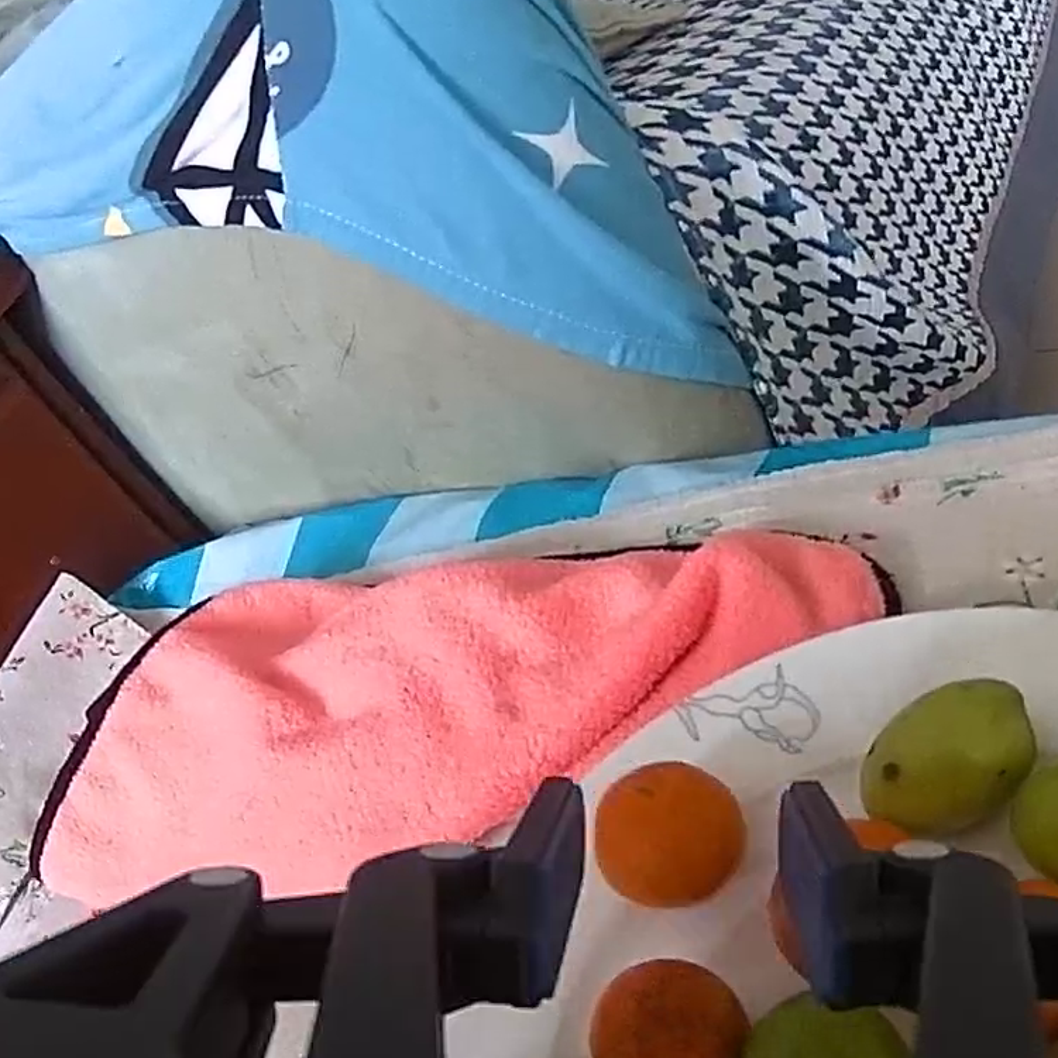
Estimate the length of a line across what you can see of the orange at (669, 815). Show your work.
True size ≈ 3.0 cm
Edge pixels: (669, 762), (669, 907)
Size in pixels = 907 − 762 = 145 px
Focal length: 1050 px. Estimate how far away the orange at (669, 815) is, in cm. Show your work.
Depth = focal length × true size / size in pixels = 1050 × 3.0 / 145 = 21.7 cm
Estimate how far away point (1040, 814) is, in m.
0.176
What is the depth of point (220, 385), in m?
0.419
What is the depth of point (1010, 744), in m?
0.189
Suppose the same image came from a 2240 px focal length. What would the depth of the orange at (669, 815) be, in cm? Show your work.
Depth = focal length × true size / size in pixels = 2240 × 3.0 / 145 = 46.3 cm
